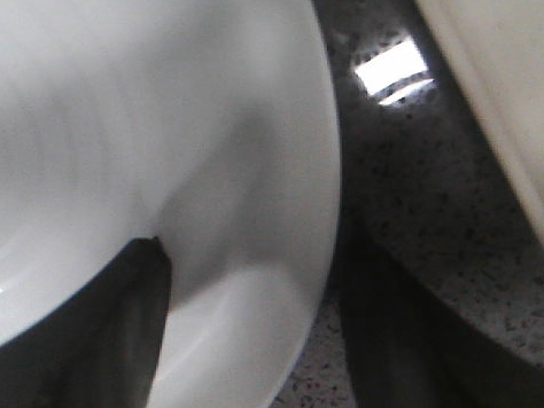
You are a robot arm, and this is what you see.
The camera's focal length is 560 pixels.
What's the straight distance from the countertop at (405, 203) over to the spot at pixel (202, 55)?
0.052 m

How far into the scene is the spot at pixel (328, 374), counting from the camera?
0.136 m

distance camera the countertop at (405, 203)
0.119 m

